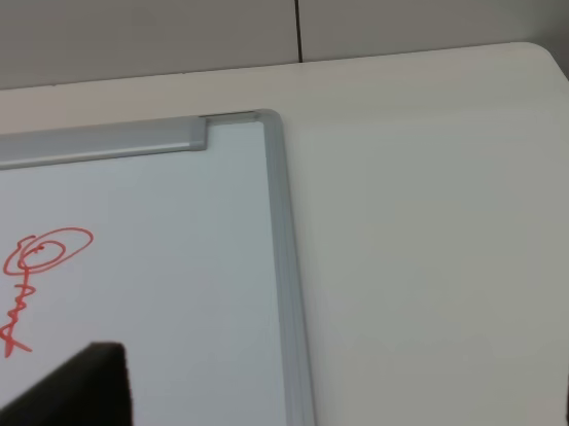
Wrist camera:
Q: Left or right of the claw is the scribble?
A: Left.
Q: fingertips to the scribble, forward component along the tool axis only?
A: 32.9 cm.
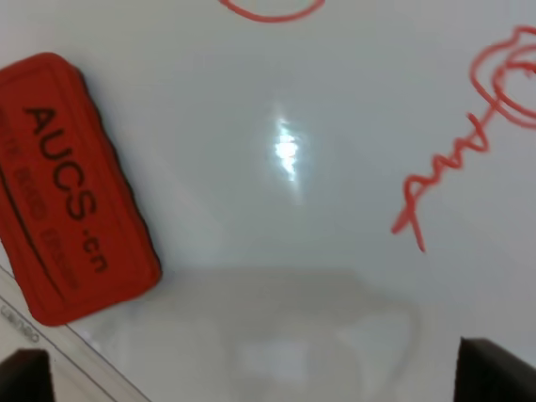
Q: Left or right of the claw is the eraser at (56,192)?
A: Left.
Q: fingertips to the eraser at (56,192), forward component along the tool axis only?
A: 13.0 cm.
